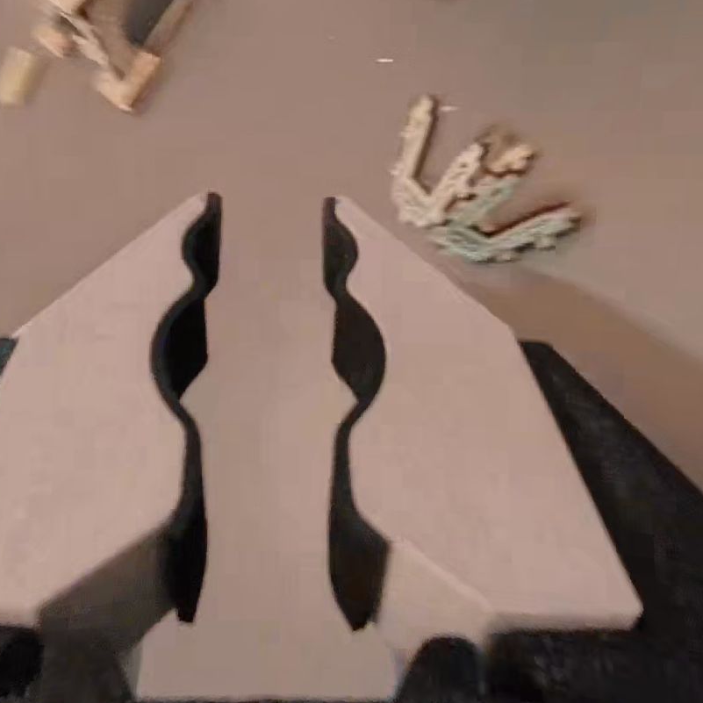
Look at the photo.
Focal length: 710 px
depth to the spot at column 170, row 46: 11 in
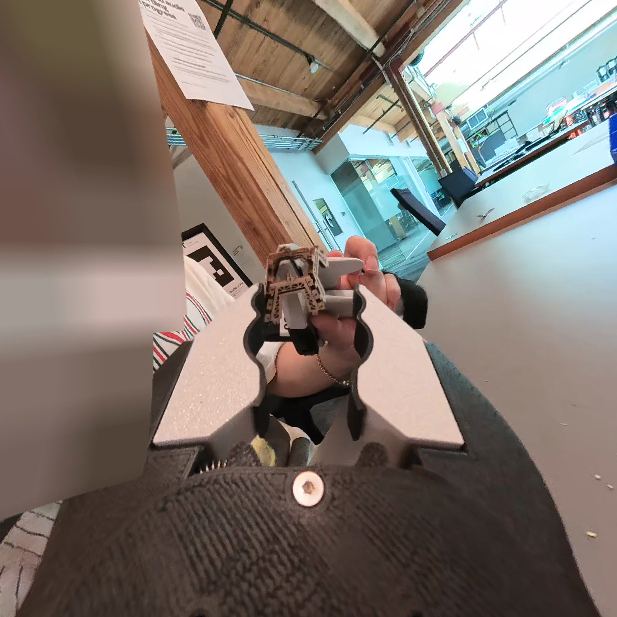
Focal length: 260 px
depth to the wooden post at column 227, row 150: 32 in
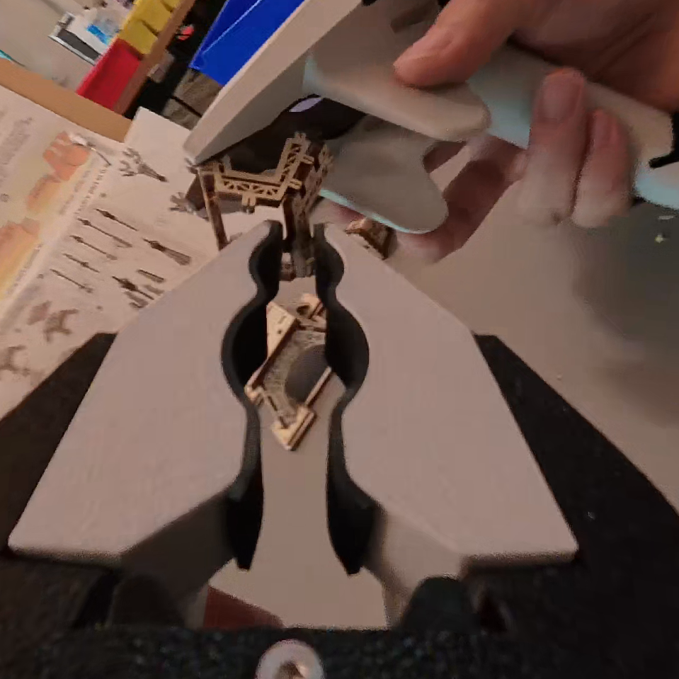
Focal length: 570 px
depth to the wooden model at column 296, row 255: 6 in
